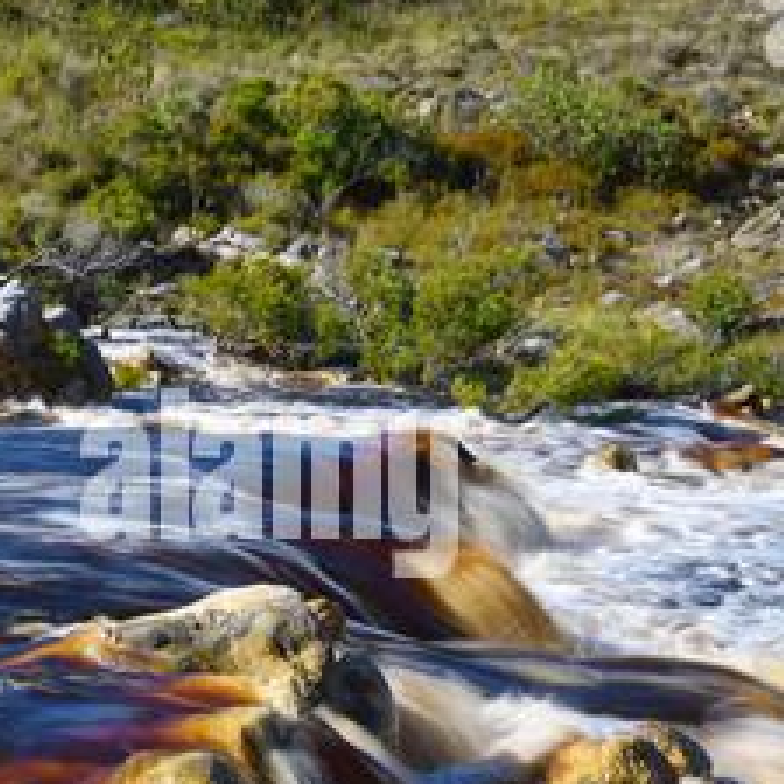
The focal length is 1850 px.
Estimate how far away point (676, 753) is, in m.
6.141
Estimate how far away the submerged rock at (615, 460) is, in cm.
1276.6
